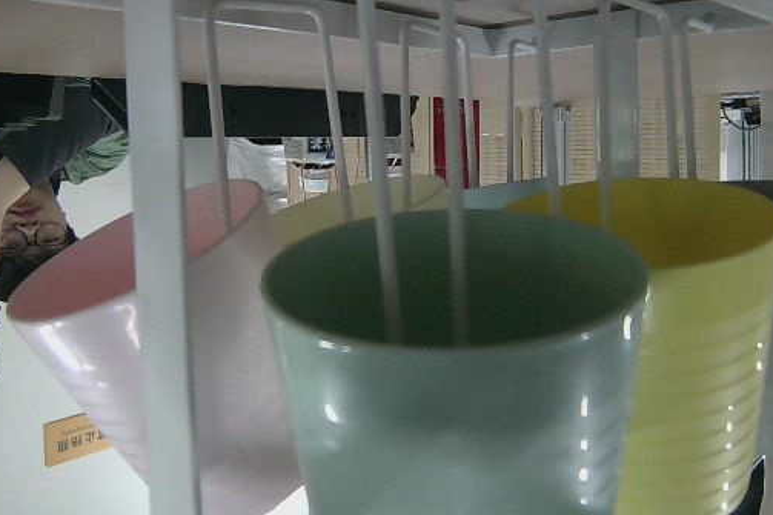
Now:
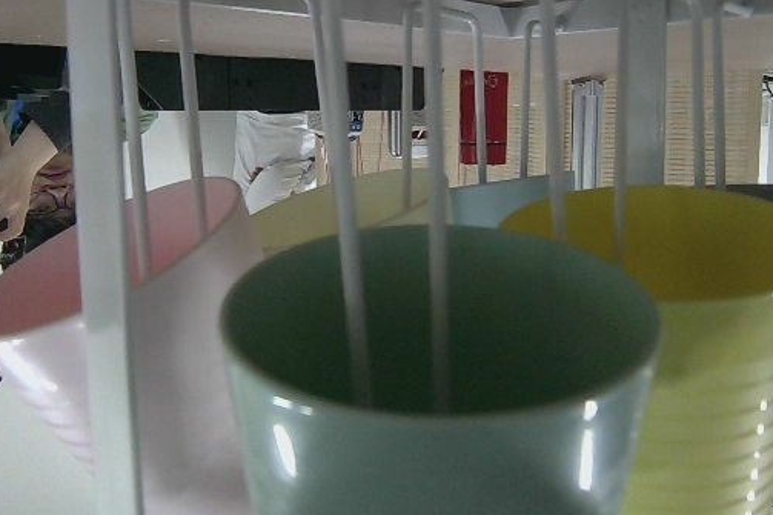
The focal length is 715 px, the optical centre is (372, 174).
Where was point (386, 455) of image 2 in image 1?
[434, 380]
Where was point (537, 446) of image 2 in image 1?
[560, 369]
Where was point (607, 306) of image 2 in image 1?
[605, 270]
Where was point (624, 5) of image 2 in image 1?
[603, 21]
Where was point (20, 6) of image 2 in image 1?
[28, 31]
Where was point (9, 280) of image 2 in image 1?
[46, 276]
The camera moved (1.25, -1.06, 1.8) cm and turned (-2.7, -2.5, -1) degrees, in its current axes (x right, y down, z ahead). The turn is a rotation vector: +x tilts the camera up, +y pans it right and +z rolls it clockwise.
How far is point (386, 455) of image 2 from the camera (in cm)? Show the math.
In image 1: (434, 380)
Lens distortion: small
With the camera's turn undone = (434, 380) rotated by (2.7, 2.5, 1) degrees = (461, 346)
Shift in y = 346 - 455 = -109 px
Pixels from centre = 346 - 174 = 172 px
Depth = (focal length * move down - pixels from centre * move ahead) / shift = (715 * (-1.06) - 172 * 1.8) / (-109) = (-757.9 - 309.6) / (-109) = -1067.5 / (-109) = 9.8 cm
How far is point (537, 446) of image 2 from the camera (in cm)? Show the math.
In image 1: (560, 369)
Lens distortion: small
With the camera's turn undone = (560, 369) rotated by (2.7, 2.5, 1) degrees = (588, 339)
Shift in y = 339 - 446 = -107 px
Pixels from centre = 339 - 174 = 165 px
Depth = (focal length * move down - pixels from centre * move ahead) / shift = (715 * (-1.06) - 165 * 1.8) / (-107) = (-757.9 - 297) / (-107) = -1054.9 / (-107) = 9.9 cm
